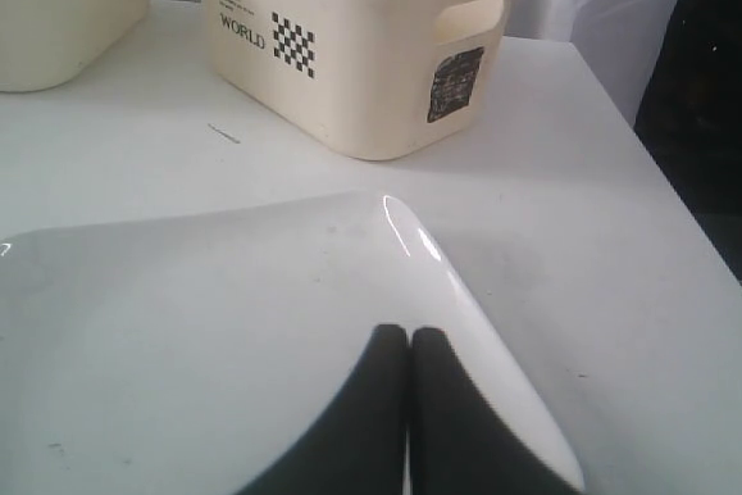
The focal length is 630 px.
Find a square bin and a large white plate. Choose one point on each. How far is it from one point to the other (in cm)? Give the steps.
Square bin: pixel (372, 33), depth ≈ 39.4 cm
Large white plate: pixel (192, 341), depth ≈ 31.9 cm
Difference across the image ≈ 19.4 cm
Depth difference = 39.4 − 31.9 = 7.5 cm
Total distance = √(difference across the image² + depth difference²) = √(19.4² + 7.5²) = 20.8 cm
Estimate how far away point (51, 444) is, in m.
0.266
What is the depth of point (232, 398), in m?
0.294
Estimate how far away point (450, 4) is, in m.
0.403
